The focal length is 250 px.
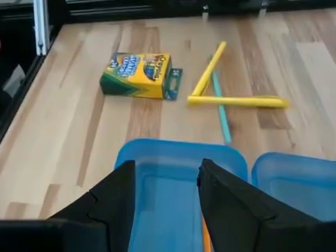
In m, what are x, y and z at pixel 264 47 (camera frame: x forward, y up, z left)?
(0.441, 0.135, -0.164)

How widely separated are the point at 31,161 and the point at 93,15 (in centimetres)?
35.1

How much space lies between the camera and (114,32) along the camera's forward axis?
495mm

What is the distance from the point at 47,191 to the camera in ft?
0.944

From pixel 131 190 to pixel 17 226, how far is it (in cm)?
5.6

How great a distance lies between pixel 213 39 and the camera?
1.520 ft

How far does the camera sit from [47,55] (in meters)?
0.460

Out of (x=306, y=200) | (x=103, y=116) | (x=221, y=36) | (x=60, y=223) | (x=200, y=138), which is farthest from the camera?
(x=221, y=36)

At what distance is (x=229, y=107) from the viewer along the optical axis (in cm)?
36.0

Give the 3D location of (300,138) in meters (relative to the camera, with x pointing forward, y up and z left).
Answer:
(0.324, -0.016, -0.164)

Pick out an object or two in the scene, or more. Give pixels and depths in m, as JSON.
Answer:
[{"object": "thin teal stick", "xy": [222, 118], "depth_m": 0.346}]

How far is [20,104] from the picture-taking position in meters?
0.380

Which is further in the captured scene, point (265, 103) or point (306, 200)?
point (265, 103)

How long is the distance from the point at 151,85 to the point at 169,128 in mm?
69

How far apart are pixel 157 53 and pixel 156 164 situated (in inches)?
9.05

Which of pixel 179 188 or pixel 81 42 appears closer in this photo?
pixel 179 188

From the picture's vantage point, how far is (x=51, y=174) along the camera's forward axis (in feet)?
0.989

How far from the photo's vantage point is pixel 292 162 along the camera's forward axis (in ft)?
0.915
